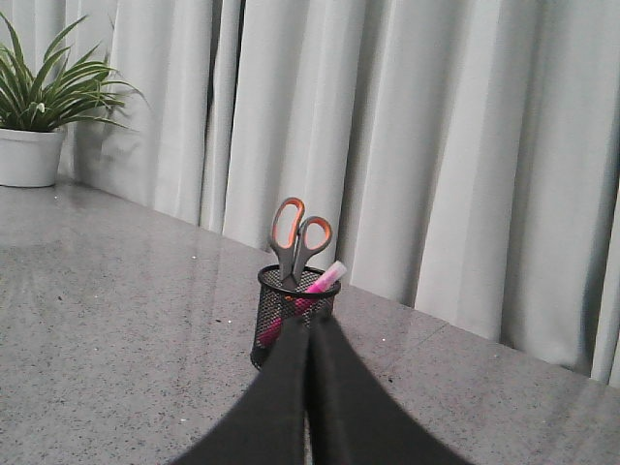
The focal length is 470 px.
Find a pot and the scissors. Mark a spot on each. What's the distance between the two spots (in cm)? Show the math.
Pot: at (29, 154), depth ~ 106.8 cm
Scissors: at (294, 254), depth ~ 54.2 cm
Difference in the image plane ~ 64.0 cm
Depth difference = 106.8 - 54.2 = 52.6 cm
Straight-line distance = sqrt(difference in the image plane**2 + depth difference**2) = sqrt(64.0**2 + 52.6**2) = 82.8 cm
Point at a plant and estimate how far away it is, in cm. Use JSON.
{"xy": [33, 106], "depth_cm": 105.4}
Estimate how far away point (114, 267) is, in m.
0.704
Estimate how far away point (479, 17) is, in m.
0.645
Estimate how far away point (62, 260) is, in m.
0.703
